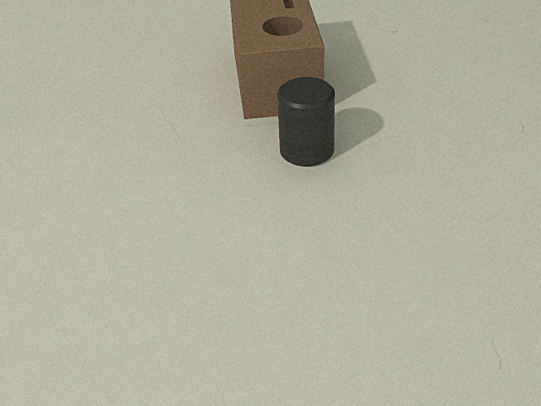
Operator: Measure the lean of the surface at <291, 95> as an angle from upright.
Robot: Around 90 degrees.
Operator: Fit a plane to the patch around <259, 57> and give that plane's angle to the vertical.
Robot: Around 1 degree.
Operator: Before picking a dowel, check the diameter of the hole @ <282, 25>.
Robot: Around 2cm.
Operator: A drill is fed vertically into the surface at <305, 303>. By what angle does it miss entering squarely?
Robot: Around 0 degrees.
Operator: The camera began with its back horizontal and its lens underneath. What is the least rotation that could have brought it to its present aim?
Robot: Around 49 degrees.
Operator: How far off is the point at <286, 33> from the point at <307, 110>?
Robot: Around 8cm.
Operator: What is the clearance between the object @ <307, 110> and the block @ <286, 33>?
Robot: Around 2cm.
